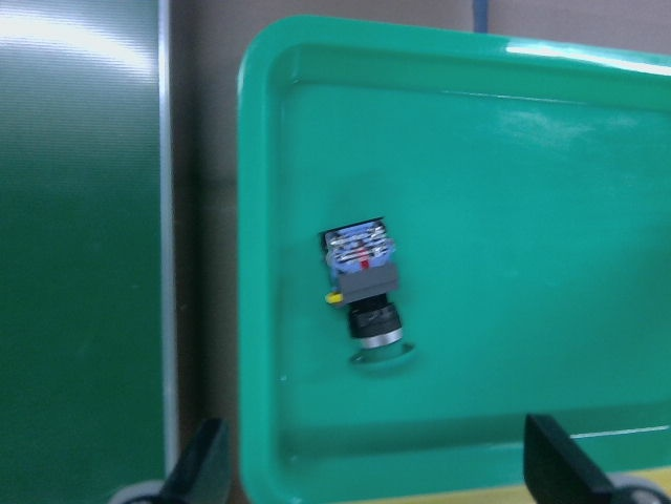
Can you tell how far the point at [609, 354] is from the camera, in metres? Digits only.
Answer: 0.316
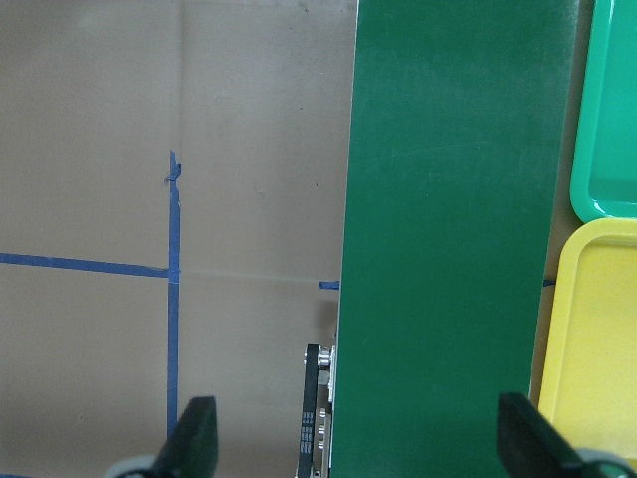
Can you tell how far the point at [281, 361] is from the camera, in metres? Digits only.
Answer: 0.439
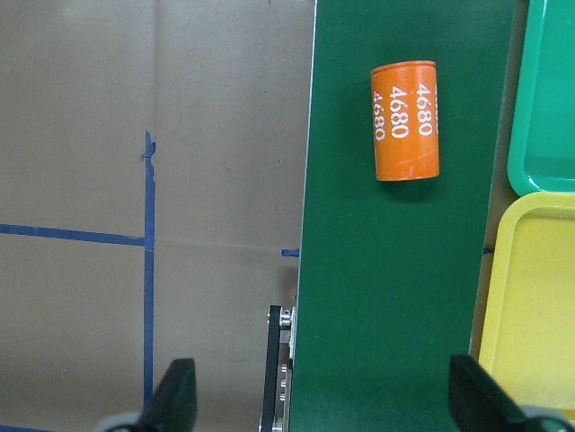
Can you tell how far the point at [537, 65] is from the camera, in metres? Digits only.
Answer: 0.377
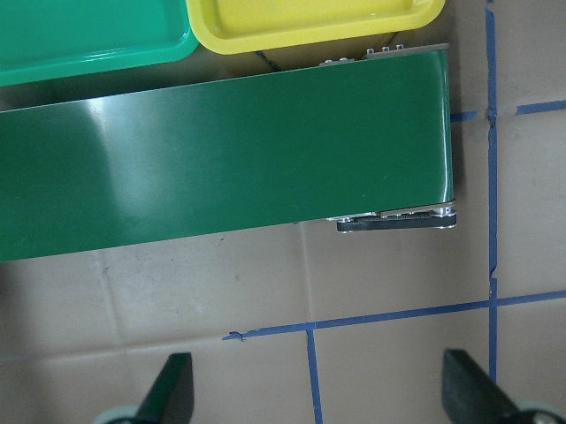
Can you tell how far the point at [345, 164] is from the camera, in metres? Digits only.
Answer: 0.411
